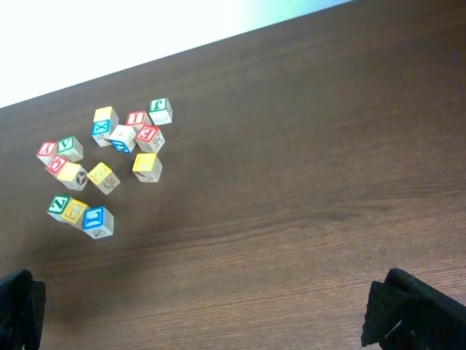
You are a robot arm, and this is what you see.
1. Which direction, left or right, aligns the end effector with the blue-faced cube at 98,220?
I'd say left.
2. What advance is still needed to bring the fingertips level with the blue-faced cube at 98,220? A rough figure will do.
The blue-faced cube at 98,220: 28 centimetres.
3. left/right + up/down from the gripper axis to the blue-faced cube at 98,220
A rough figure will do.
Move the gripper 12 centimetres left and 16 centimetres down.
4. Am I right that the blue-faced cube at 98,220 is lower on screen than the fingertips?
No.
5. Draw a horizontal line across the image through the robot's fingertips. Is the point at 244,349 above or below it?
The point at 244,349 appears below the robot's fingertips in the image.
